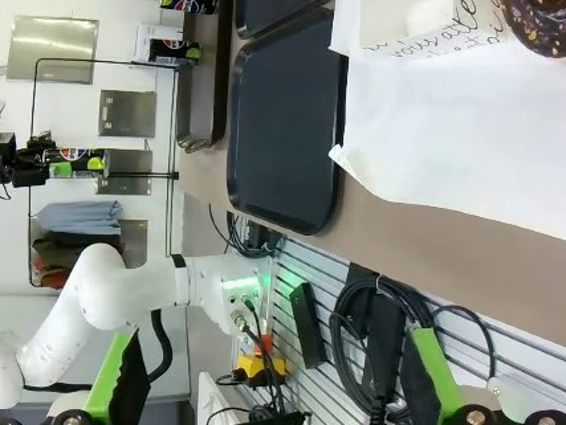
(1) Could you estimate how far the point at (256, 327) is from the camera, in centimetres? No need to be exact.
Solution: Around 100 cm
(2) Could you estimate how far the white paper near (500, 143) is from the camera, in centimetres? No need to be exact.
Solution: Around 30 cm
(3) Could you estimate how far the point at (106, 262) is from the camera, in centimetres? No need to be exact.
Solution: Around 94 cm
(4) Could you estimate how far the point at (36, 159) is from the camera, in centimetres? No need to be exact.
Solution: Around 75 cm
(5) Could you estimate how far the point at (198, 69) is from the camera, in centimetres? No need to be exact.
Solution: Around 101 cm
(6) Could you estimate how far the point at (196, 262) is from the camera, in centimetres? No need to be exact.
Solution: Around 107 cm
